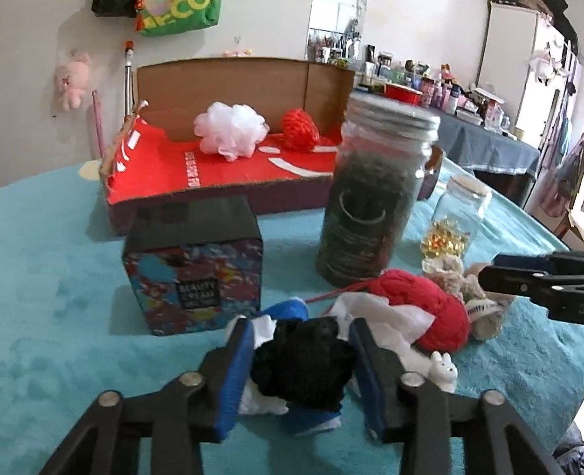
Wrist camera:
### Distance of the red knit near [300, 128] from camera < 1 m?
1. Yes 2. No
1

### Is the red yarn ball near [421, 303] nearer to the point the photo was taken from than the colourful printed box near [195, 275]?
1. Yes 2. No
2

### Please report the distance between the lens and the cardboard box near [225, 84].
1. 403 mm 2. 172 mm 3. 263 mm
1

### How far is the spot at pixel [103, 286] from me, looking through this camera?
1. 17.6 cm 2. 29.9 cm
1

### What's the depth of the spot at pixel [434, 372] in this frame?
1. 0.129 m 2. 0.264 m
1

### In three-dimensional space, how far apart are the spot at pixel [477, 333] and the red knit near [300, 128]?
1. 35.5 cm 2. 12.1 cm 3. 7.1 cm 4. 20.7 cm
1

